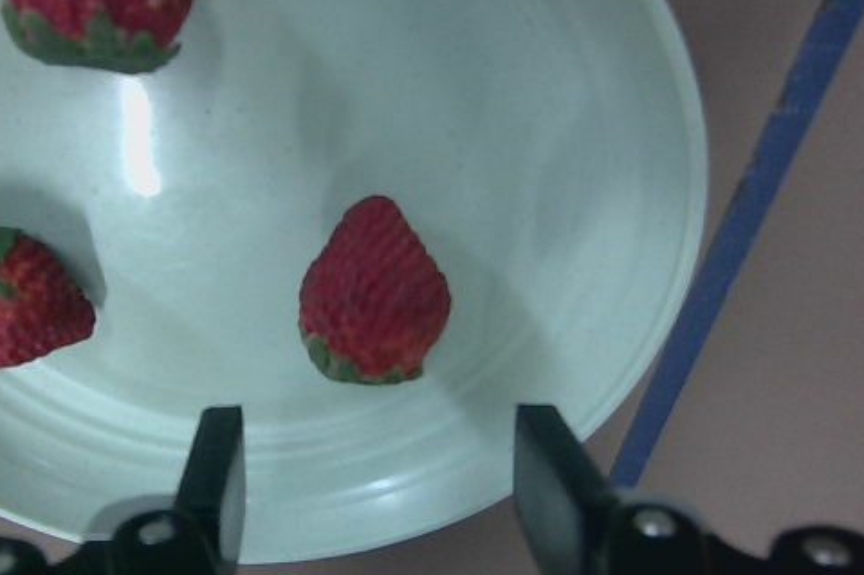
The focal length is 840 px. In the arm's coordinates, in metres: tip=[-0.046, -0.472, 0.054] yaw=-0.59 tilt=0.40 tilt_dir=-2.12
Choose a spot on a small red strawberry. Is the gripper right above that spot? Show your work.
Small red strawberry: at (372, 296)
Going straight down, the gripper lands at: (374, 351)
Error right in the picture ≈ -0.001 m
Error up in the picture ≈ 0.012 m
Picture right, in the arm's axes = (cos(yaw), sin(yaw)) = (cos(-0.59), sin(-0.59)) = (0.831, -0.556)
Picture up, in the arm's axes = (-sin(yaw), cos(yaw)) = (0.556, 0.831)
Move = error right · picture right + error up · picture up = -0.001 · (0.831, -0.556) + 0.012 · (0.556, 0.831) = (0.006, 0.011) m
New position = tip + move = (-0.046, -0.472) + (0.006, 0.011) = (-0.040, -0.461) m
Distance to move = √(0.006² + 0.011²) = 0.013 m
Lined up (within 0.02 m)? 0.013 < 0.02, so yes
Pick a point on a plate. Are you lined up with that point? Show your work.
Plate: at (428, 27)
Going straight down, the gripper lands at: (374, 351)
Error right in the picture ≈ 0.010 m
Error up in the picture ≈ 0.064 m
Picture right, in the arm's axes = (cos(yaw), sin(yaw)) = (cos(-0.59), sin(-0.59)) = (0.831, -0.556)
Picture up, in the arm's axes = (-sin(yaw), cos(yaw)) = (0.556, 0.831)
Move = error right · picture right + error up · picture up = 0.010 · (0.831, -0.556) + 0.064 · (0.556, 0.831) = (0.044, 0.048) m
New position = tip + move = (-0.046, -0.472) + (0.044, 0.048) = (-0.002, -0.424) m
Distance to move = √(0.044² + 0.048²) = 0.065 m
Lined up (within 0.02 m)? 0.065 ≥ 0.02, so no
